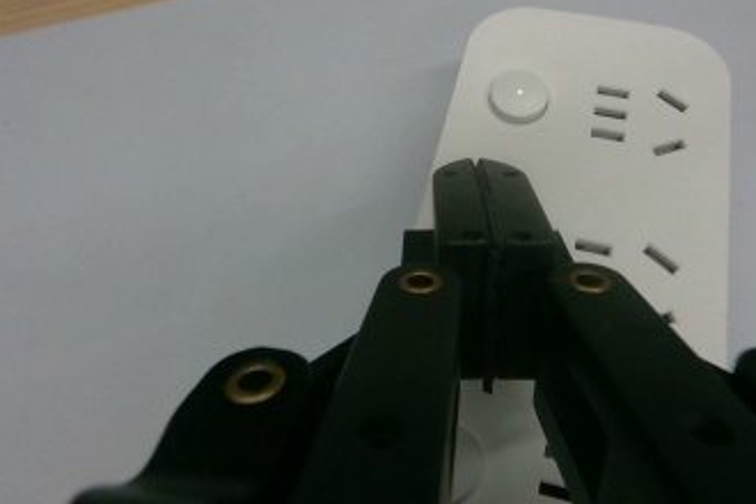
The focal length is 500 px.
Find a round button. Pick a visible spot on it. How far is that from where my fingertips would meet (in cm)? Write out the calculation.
Where the fingertips would meet: at (464, 207), depth: about 10.8 cm
Round button: at (518, 95), depth: about 12.1 cm
Forward = object depth - fingertip depth = 12.1 - 10.8 = 1.3 cm
Right of the fingertips: about 1.4 cm
Down from the fingertips: about -2.8 cm
Distance = sqrt(forward^2 + right^2 + down^2) = sqrt(1.3^2 + 1.4^2 + (-2.8)^2) = 3.4 cm
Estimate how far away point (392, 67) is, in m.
0.17
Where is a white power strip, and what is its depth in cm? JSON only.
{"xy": [631, 150], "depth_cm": 11.6}
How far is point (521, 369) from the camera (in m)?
0.09
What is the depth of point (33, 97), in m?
0.17
